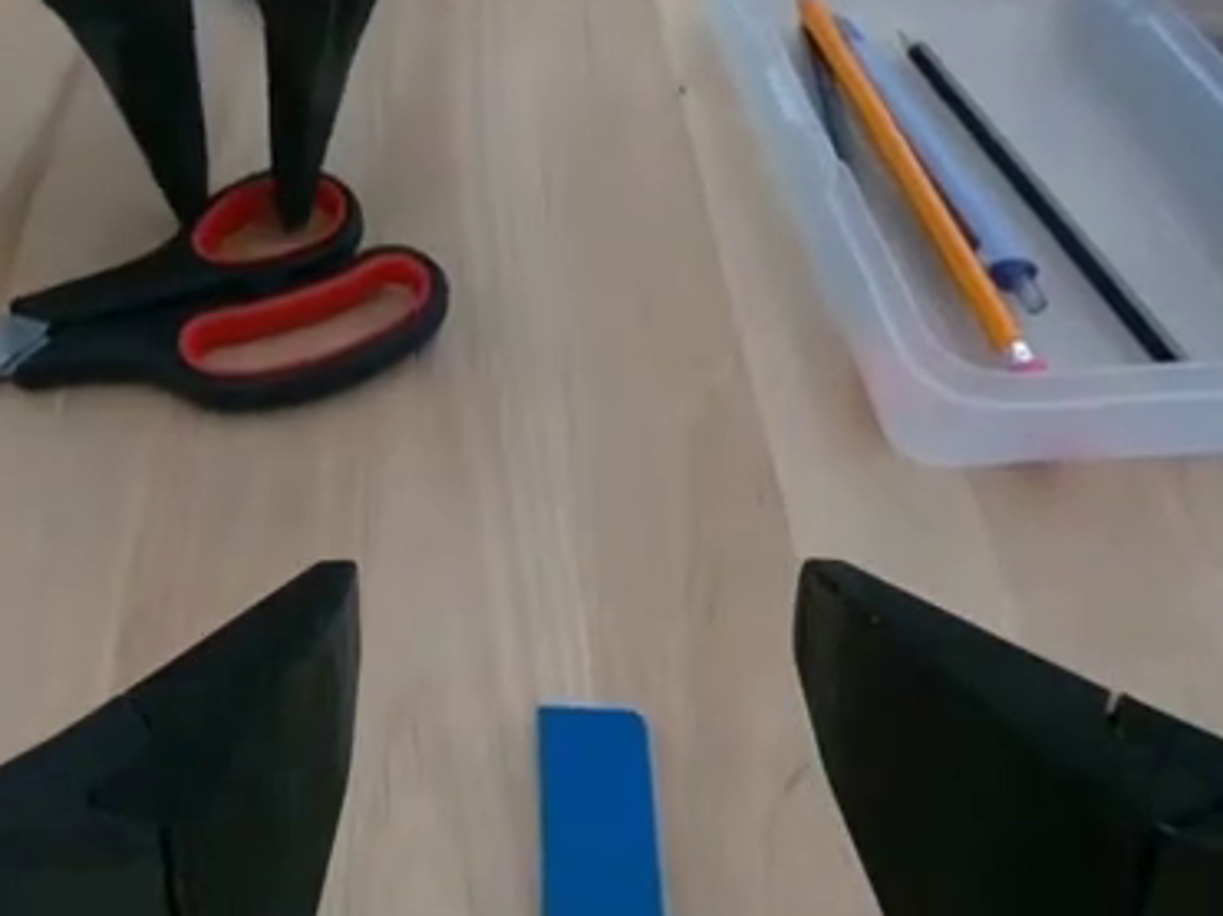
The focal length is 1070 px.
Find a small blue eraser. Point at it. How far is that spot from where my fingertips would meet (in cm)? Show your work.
Where the fingertips would meet: at (576, 600), depth ≈ 10.9 cm
Small blue eraser: at (604, 891), depth ≈ 18.0 cm
Forward = object depth − fingertip depth = 18.0 − 10.9 = 7.1 cm
Right of the fingertips ≈ 1.2 cm
Down from the fingertips ≈ 6.1 cm
Total distance = √(forward² + right² + down²) = √(7.1² + 1.2² + 6.1²) = 9.4 cm
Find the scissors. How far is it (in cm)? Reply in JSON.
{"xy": [143, 324], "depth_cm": 25.0}
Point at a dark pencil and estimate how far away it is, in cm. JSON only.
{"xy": [924, 60], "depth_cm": 35.8}
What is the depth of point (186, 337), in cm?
24.7
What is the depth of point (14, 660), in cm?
20.3
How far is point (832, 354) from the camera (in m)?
0.274
